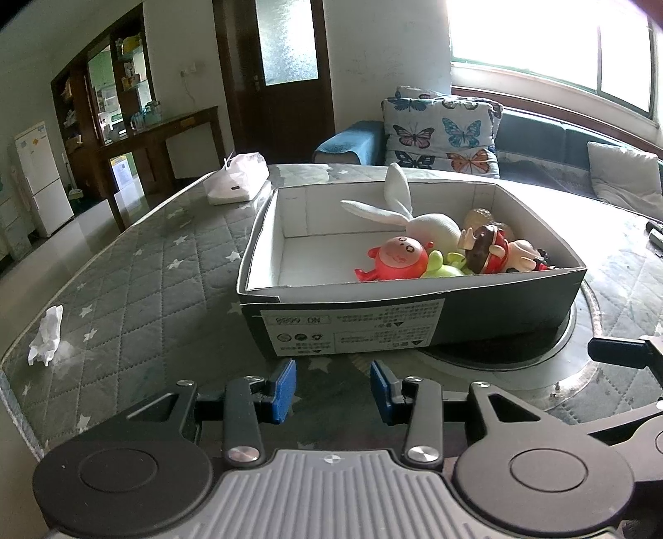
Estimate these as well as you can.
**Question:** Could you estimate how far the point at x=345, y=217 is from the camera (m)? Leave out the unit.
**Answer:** 0.36

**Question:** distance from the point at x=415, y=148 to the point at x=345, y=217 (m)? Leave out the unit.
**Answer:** 1.31

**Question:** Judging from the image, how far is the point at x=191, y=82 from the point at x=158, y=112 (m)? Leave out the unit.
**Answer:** 0.36

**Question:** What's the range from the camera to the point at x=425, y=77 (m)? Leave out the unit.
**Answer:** 1.49

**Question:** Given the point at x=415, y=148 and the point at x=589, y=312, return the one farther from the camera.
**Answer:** point at x=415, y=148

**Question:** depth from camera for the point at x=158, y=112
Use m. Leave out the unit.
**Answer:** 1.92

